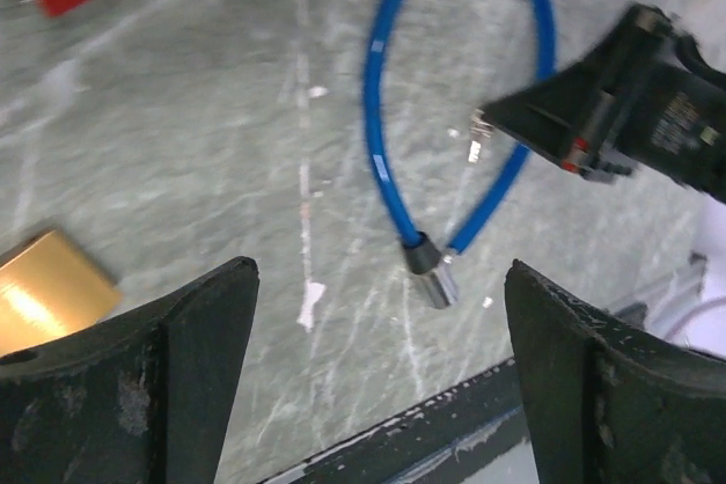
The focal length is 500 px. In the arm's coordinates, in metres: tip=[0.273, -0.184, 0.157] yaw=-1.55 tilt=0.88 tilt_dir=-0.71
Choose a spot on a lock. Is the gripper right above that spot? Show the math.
Lock: pixel (42, 293)
Going straight down, the gripper lands at: (212, 179)
Offset right in the image ≈ -0.081 m
Offset up in the image ≈ -0.037 m
Image right, in the arm's axes = (cos(yaw), sin(yaw)) = (cos(-1.55), sin(-1.55)) = (0.021, -1.000)
Image up, in the arm's axes = (-sin(yaw), cos(yaw)) = (1.000, 0.021)
Move = offset right * image right + offset up * image up = -0.081 * (0.021, -1.000) + (-0.037) * (1.000, 0.021) = (-0.039, 0.080) m
Target = tip + move = (0.273, -0.184) + (-0.039, 0.080) = (0.234, -0.104) m
Length of the move = sqrt((-0.039)^2 + 0.080^2) = 0.089 m
Lined up (within 0.02 m)? 0.089 >= 0.02, so no
